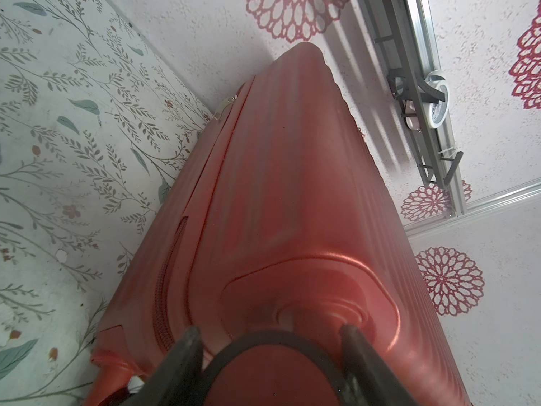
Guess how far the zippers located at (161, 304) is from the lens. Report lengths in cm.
~16.6 centimetres
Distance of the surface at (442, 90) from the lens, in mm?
~445 millimetres
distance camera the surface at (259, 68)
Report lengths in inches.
~19.5 inches
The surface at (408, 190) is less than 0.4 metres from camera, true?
no
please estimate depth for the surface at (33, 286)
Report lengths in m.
~0.200 metres
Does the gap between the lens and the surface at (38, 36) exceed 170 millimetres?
yes
